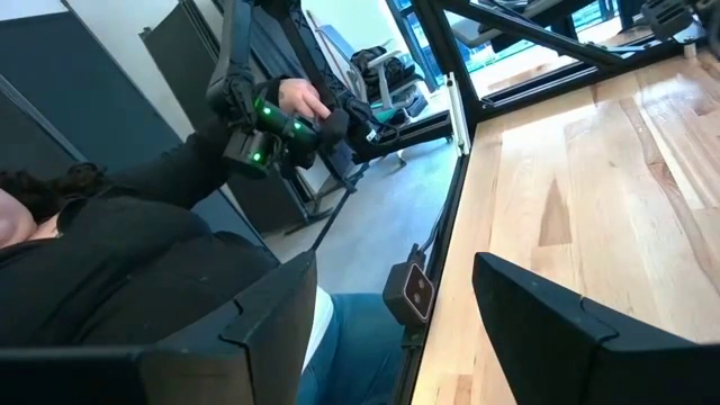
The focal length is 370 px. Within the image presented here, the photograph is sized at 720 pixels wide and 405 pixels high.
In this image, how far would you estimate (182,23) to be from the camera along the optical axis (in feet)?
8.300

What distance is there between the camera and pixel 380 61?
8.166ft

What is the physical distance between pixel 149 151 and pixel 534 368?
2135 mm

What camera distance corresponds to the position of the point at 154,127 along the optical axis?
1.899 metres

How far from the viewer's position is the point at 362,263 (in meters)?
2.080

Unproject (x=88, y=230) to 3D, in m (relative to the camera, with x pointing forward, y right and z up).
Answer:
(0.539, -0.417, -0.041)

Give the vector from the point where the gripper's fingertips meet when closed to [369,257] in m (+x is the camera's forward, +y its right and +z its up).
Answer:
(2.000, 0.008, -0.296)

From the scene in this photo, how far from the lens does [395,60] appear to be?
8.486ft

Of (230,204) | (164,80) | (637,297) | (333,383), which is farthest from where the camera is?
(164,80)

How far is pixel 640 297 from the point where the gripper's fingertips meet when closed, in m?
0.266

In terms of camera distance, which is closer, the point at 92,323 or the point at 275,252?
the point at 92,323

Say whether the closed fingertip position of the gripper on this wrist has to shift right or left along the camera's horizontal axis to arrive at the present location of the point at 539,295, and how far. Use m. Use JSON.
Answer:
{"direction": "right", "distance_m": 0.025}

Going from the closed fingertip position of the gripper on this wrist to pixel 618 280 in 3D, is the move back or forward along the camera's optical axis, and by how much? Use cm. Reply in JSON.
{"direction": "forward", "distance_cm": 18.8}

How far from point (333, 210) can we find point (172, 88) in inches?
62.16

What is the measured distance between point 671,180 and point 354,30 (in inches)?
131.90

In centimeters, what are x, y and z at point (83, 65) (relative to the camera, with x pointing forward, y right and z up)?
(166.5, -131.0, 63.4)

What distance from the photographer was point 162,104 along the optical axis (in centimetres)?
276.2

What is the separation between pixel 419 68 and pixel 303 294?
9.599 feet

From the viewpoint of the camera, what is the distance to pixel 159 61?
2.709 m

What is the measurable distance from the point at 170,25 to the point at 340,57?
122.4cm

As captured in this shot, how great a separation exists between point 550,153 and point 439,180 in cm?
191.4

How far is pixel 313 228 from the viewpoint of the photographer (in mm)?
2837

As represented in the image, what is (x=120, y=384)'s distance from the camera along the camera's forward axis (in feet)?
0.115

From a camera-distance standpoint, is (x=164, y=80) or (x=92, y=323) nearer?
(x=92, y=323)

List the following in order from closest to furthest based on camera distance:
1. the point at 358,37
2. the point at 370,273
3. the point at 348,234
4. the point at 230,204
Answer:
the point at 370,273
the point at 230,204
the point at 348,234
the point at 358,37

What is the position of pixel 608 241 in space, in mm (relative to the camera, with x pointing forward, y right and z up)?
(332, 222, -36)

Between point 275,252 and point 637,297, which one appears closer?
point 637,297
